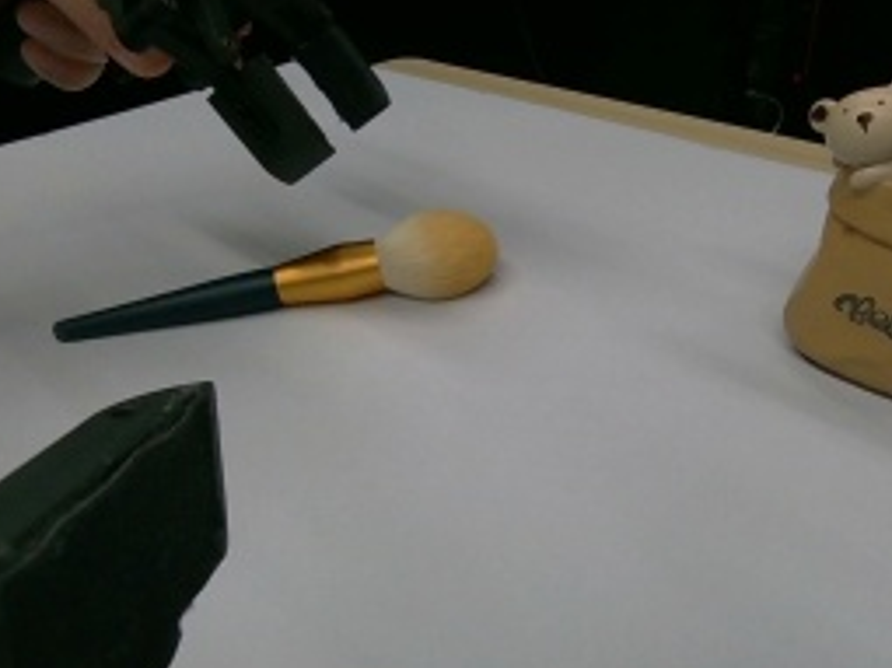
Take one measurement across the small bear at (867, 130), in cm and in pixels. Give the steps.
Actual span ≈ 3.0 cm
Endpoints: (867, 89), (867, 187)
Span in the image = 187 - 89 = 98 px
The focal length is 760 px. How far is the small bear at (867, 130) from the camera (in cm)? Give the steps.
Distance = focal length × actual span / span in the image = 760 × 3.0 / 98 = 23.3 cm
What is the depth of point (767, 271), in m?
0.347
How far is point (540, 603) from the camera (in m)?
0.208
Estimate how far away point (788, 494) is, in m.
0.236
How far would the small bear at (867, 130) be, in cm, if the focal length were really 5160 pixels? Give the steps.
Distance = focal length × actual span / span in the image = 5160 × 3.0 / 98 = 158.0 cm
